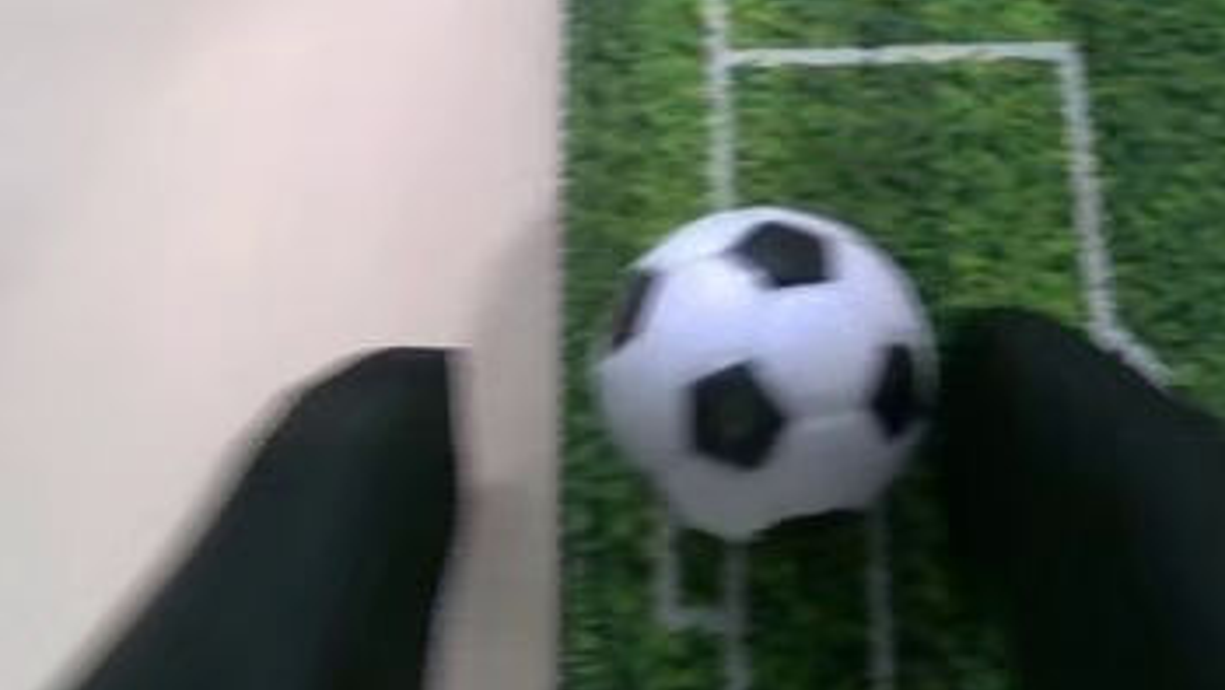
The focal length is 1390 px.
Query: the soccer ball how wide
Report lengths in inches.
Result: 0.8 inches.
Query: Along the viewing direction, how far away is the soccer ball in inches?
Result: 3.3 inches.
